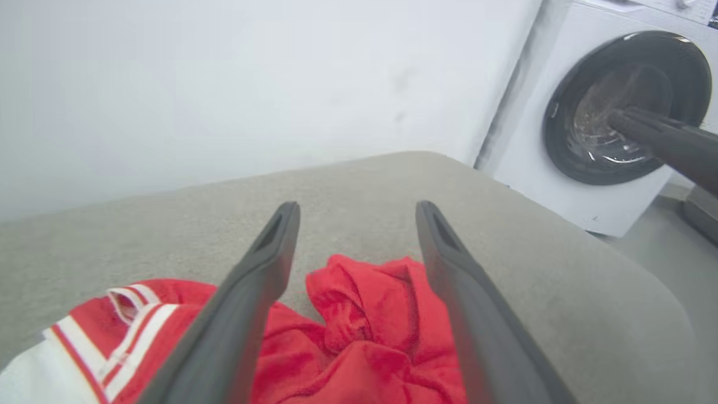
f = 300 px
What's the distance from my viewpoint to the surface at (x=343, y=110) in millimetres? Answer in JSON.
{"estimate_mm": 631}
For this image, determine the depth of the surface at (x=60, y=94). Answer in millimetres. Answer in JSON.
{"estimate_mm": 363}
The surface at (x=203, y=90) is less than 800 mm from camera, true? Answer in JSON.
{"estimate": true}
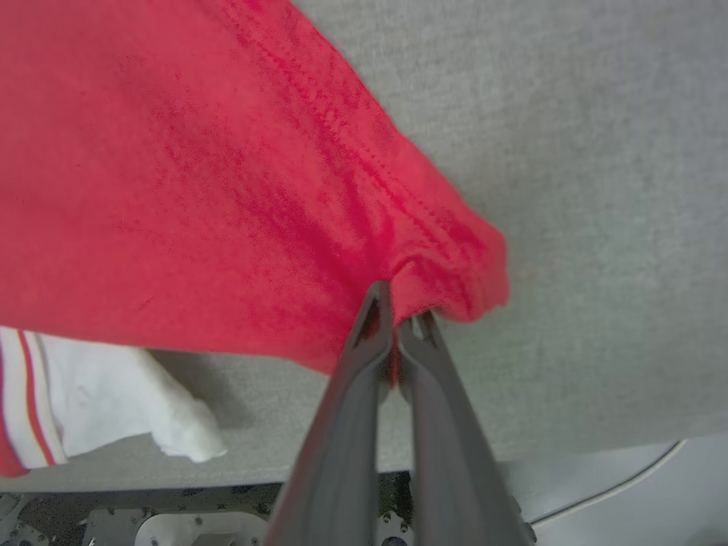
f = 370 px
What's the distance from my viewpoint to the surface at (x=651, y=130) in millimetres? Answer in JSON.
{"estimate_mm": 109}
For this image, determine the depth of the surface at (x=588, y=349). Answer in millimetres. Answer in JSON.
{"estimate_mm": 127}
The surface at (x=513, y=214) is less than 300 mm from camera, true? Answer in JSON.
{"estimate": true}
